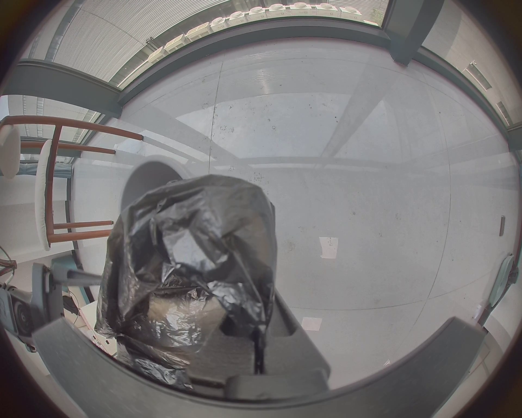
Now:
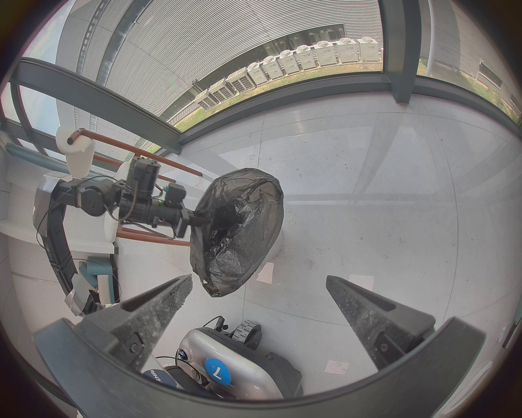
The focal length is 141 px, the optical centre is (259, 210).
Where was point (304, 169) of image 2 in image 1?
[278, 119]
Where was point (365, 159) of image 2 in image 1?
[358, 114]
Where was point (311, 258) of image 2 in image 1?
[290, 237]
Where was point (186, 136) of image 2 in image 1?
[126, 93]
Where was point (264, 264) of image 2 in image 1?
hidden
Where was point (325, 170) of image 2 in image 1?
[306, 122]
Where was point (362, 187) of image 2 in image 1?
[354, 147]
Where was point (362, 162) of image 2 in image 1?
[354, 117]
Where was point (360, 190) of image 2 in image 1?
[351, 151]
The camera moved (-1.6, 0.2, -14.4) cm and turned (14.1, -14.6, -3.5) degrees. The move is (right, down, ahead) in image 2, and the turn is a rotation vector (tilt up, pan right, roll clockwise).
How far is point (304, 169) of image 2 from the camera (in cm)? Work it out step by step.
In image 1: (278, 119)
Lens distortion: too large to triangulate
Depth by eye ~ 51.7 cm
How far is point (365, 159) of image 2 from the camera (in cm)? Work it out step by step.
In image 1: (358, 114)
Lens distortion: too large to triangulate
Depth by eye ~ 40.7 cm
